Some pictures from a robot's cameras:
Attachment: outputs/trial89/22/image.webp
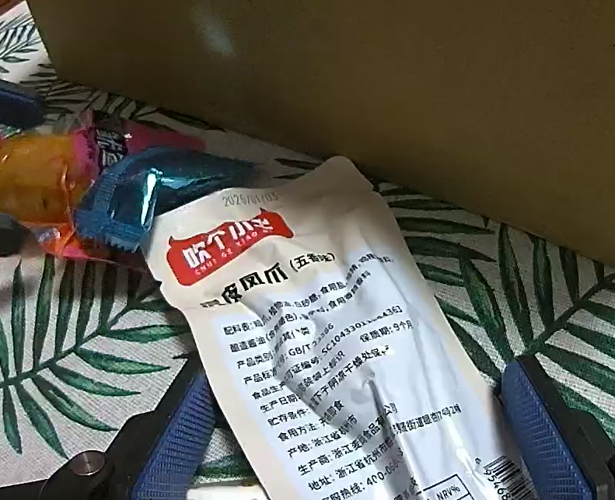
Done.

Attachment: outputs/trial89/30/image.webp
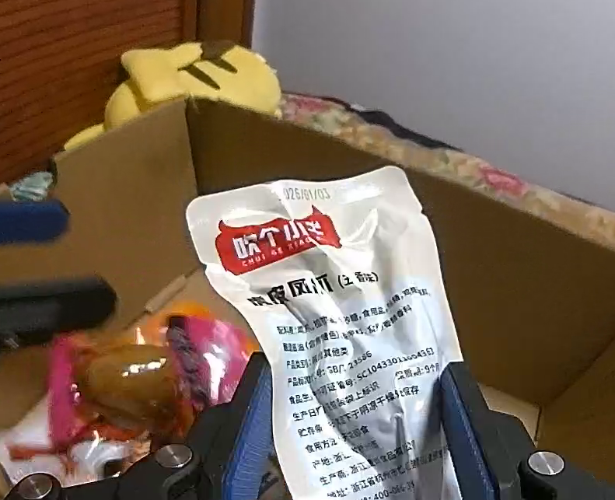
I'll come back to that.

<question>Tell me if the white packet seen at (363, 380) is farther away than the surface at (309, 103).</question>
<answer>no</answer>
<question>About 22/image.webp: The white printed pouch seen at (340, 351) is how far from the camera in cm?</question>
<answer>11.0</answer>
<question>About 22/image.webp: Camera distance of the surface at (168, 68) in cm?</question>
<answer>17.9</answer>
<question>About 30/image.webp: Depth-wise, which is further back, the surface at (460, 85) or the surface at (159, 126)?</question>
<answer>surface at (460, 85)</answer>
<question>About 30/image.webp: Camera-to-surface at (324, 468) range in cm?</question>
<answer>11.0</answer>
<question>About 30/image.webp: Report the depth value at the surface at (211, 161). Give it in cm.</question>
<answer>30.8</answer>
